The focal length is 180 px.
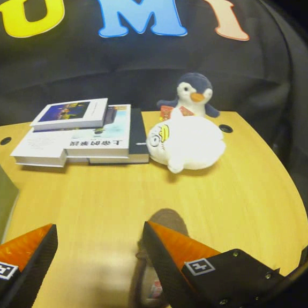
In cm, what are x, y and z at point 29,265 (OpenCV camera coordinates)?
(-6.1, 7.2, 5.9)

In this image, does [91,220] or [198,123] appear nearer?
[91,220]

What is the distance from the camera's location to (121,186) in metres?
0.40

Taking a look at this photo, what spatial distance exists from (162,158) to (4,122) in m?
0.86

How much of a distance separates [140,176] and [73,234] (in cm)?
22.3

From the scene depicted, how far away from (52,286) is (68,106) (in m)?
0.61

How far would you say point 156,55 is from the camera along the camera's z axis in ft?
1.97

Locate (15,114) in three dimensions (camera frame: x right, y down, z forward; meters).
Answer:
(-0.673, -0.244, 0.658)

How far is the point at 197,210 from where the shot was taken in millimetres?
362

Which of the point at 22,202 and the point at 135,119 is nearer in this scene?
the point at 22,202

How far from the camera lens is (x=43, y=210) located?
1.074 ft

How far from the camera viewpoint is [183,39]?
0.55 metres

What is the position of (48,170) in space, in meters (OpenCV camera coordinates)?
(-0.289, 0.053, 0.419)

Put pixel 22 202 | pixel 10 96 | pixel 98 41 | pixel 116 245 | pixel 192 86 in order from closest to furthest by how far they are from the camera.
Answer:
pixel 116 245 < pixel 22 202 < pixel 192 86 < pixel 98 41 < pixel 10 96

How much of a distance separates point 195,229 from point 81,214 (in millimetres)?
247

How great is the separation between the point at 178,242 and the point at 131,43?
71.6 centimetres

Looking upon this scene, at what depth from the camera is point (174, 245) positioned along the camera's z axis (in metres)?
0.11

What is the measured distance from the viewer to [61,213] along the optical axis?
1.079 feet

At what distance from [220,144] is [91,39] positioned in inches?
24.21

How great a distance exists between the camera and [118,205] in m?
0.36

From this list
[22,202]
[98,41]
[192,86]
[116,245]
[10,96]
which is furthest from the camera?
[10,96]

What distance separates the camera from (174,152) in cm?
40.8

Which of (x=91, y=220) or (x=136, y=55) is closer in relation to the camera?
(x=91, y=220)
